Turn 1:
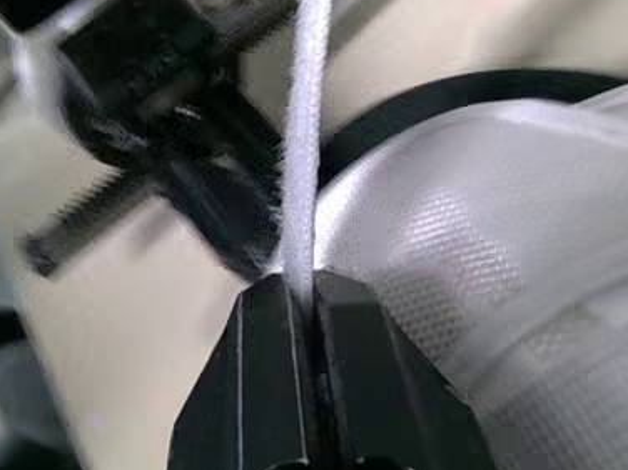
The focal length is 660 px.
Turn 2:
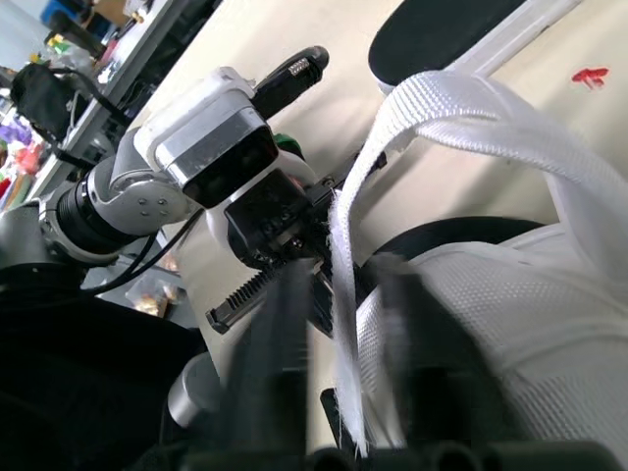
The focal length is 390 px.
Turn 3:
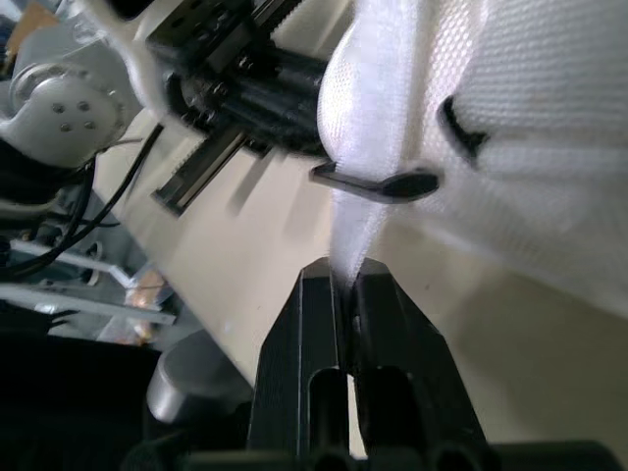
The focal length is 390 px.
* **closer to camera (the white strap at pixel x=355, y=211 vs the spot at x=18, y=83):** The white strap at pixel x=355, y=211
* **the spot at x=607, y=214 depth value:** 6.5 centimeters
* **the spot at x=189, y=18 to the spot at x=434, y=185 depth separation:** 6.8 centimeters
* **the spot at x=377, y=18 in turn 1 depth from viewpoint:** 21.7 centimeters
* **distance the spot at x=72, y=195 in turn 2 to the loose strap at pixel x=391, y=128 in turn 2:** 25.7 centimeters
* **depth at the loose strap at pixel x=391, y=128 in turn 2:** 8.0 centimeters
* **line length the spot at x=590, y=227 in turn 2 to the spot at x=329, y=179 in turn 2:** 11.0 centimeters
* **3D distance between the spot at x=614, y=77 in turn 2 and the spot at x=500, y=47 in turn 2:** 6.0 centimeters
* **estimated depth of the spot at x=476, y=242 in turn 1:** 9.9 centimeters
